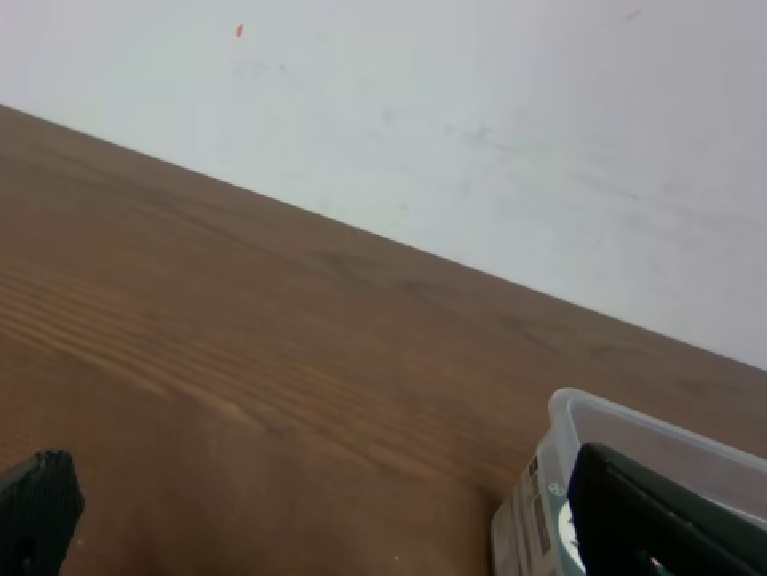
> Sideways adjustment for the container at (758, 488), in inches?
Estimate: 9.6in to the right.
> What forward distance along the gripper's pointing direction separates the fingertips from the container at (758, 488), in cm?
Approximately 13.5cm.
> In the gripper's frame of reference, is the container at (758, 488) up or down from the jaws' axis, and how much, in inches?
Go 5.9in down.
